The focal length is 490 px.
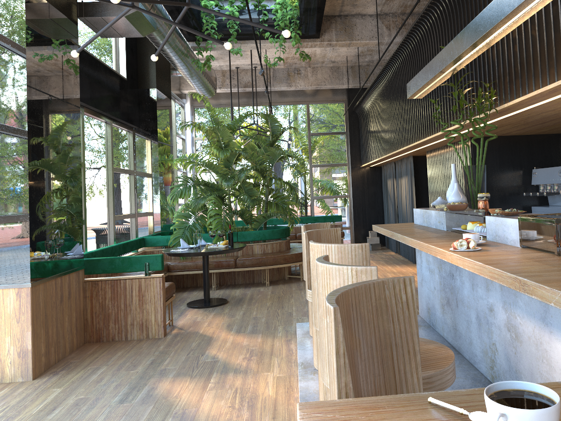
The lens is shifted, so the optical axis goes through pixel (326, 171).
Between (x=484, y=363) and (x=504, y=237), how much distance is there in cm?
96

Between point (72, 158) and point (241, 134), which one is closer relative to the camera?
point (72, 158)

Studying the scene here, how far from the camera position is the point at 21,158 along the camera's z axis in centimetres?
401

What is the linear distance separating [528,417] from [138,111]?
8.24 meters

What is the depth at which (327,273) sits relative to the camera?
6.15 feet

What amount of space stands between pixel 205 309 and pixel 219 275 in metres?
1.74

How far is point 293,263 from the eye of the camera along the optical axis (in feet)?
25.3

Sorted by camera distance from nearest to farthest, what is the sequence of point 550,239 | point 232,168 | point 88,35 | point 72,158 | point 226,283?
point 550,239 < point 72,158 < point 88,35 < point 226,283 < point 232,168

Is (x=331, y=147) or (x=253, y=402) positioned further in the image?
(x=331, y=147)

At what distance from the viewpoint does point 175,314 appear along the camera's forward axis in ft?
19.6

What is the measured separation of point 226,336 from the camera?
4.93 metres

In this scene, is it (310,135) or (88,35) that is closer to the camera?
(88,35)

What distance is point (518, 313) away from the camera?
105 inches

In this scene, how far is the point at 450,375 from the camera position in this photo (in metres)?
1.84

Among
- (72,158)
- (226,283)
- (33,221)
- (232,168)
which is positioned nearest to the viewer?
(33,221)

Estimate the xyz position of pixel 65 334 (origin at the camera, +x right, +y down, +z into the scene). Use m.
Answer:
(-2.43, 1.51, 4.52)

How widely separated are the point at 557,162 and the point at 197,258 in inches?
214

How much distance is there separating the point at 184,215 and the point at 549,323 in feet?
21.6

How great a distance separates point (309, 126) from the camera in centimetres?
1244

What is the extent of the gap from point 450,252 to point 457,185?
1581 millimetres

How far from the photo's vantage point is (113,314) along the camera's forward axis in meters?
4.97

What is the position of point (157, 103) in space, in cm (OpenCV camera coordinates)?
(-282, -113, 809)

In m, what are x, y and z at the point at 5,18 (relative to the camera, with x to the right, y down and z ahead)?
(-2.68, -1.27, 4.06)
